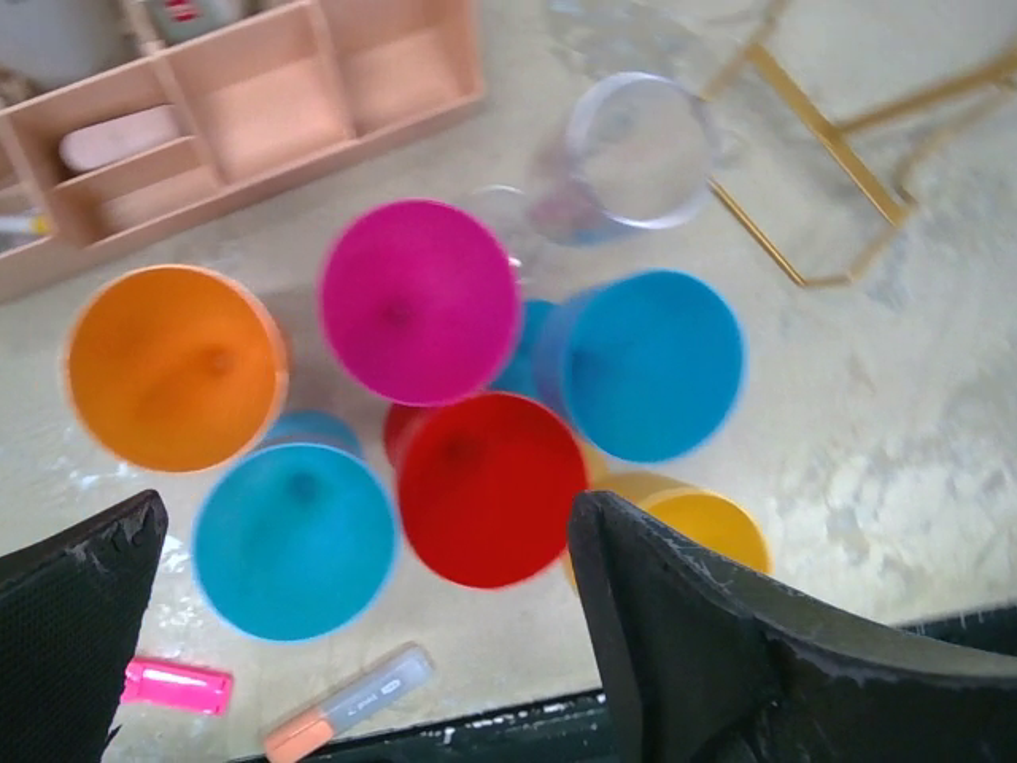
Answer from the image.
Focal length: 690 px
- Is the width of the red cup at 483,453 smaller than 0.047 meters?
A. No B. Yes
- A
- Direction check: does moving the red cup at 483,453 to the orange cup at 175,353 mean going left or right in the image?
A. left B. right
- A
